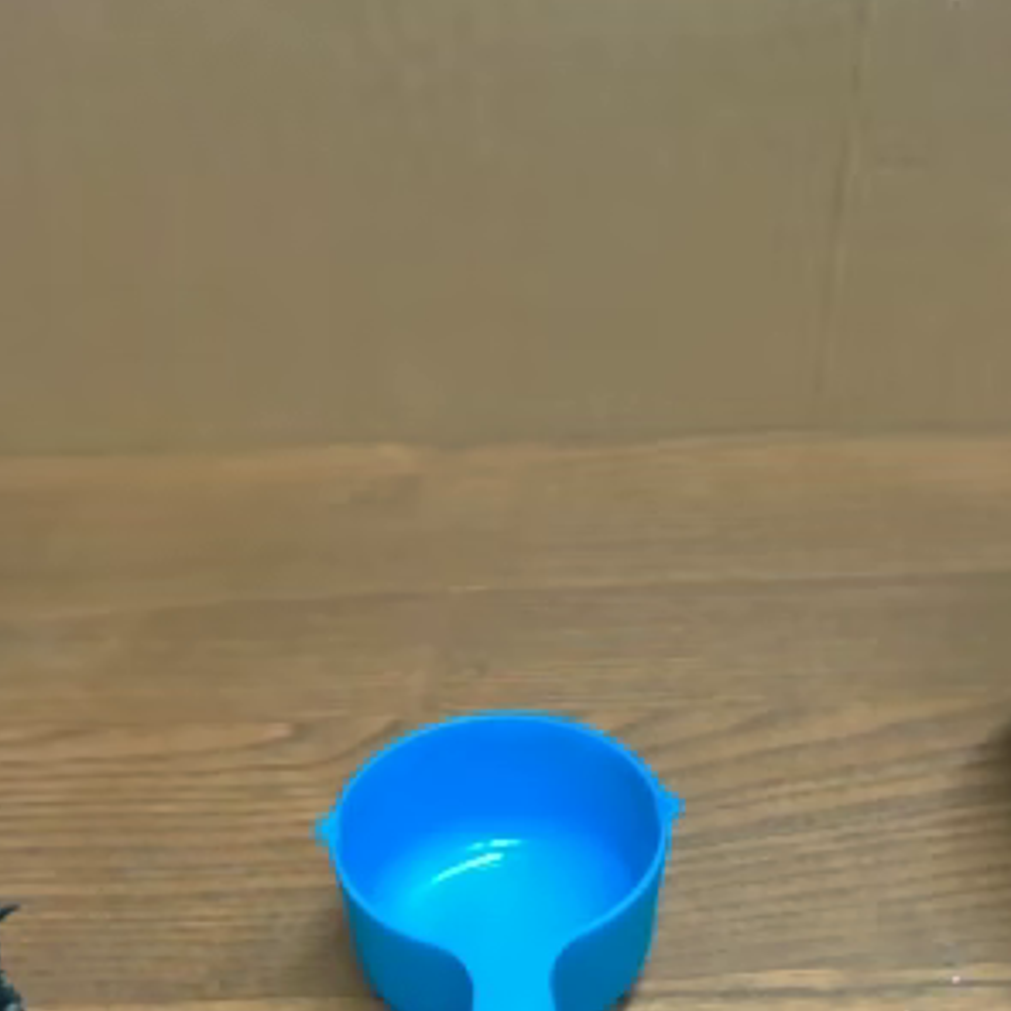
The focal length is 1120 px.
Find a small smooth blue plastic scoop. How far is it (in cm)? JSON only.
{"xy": [498, 827], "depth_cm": 33.1}
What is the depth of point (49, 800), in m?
0.365
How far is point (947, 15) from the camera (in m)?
0.521
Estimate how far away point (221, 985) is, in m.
0.299
